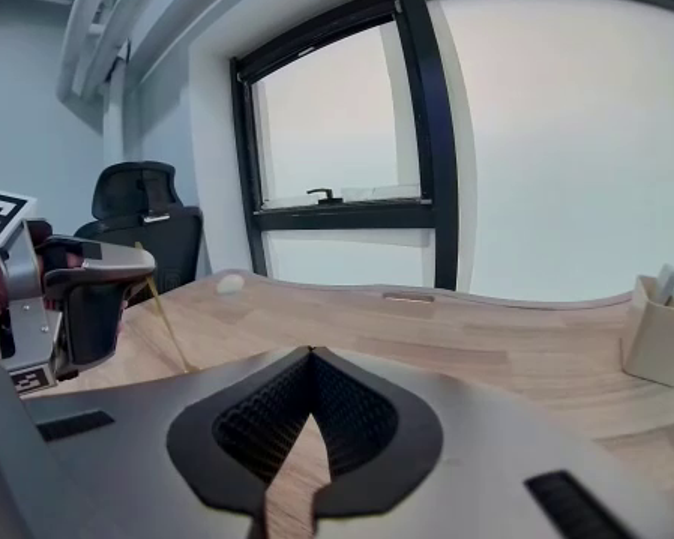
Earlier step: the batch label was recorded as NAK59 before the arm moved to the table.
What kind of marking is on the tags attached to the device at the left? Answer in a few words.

Black-and-white square marker patterns

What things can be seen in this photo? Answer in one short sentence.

There is a wooden table, a black chair, a dark-framed window, a beige container, another robot gripper with a thin stick-like object by it, and the camera's own gripper.

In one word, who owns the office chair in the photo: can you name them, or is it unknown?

Unknown

farther from camera: the spot at 209,228 or the spot at 481,347?

the spot at 209,228

Find the distance between the spot at 246,295 and the camera.

~579 mm

What is the depth value of the point at 167,331?

~411 mm

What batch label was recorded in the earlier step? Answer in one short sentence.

The recorded batch label was NAK59.

